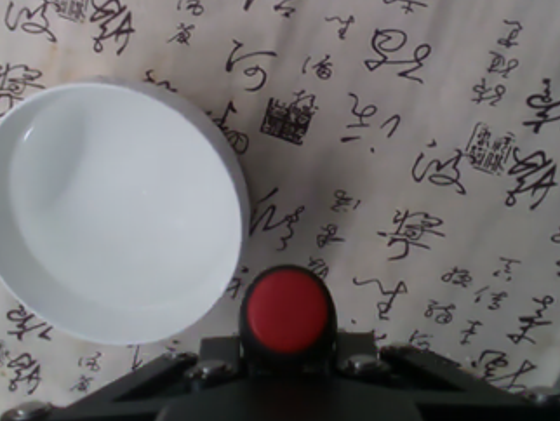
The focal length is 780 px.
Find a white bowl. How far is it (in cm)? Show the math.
Location: (112, 204)
Edges: (110, 82), (110, 343)
Apparent size = 343 - 82 = 261 px
Real size ~ 18.4 cm
Distance from the camera = focal length * real size / apparent size = 780 * 18.4 / 261 = 55.0 cm
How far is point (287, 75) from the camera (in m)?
0.536
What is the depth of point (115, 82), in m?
0.488
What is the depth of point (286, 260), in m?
0.579
